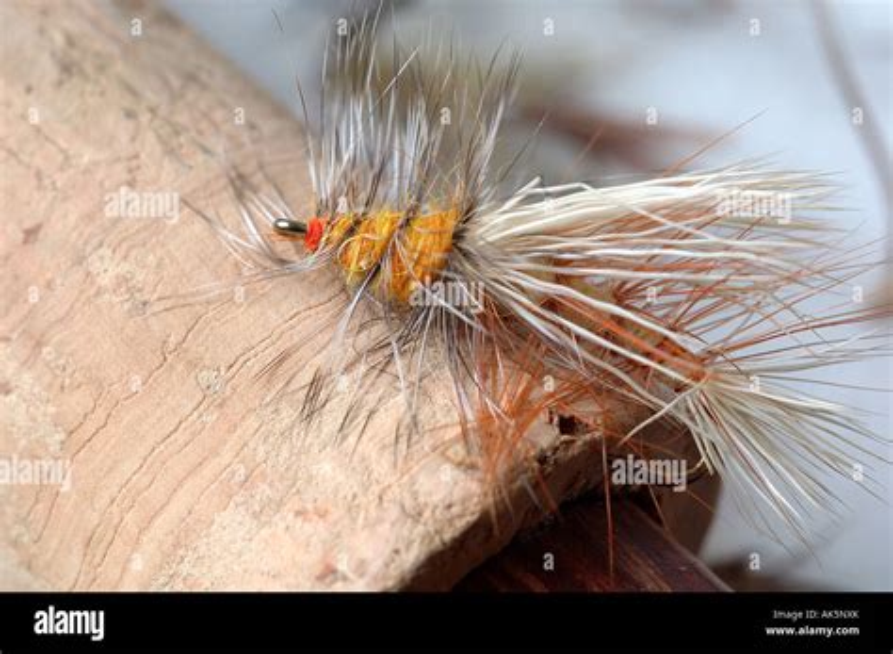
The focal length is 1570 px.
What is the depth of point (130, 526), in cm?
8.0
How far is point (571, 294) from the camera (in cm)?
8.2
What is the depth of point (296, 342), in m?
0.083
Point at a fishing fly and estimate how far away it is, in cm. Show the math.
Position in the image: (569, 281)
Opposite edges: (236, 179), (869, 434)
Size in pixels = sqrt((869 - 236)^2 + (434 - 179)^2) = 682 px
True size: about 3.7 cm
Depth = focal length * true size / size in pixels = 1570 * 3.7 / 682 = 8.5 cm
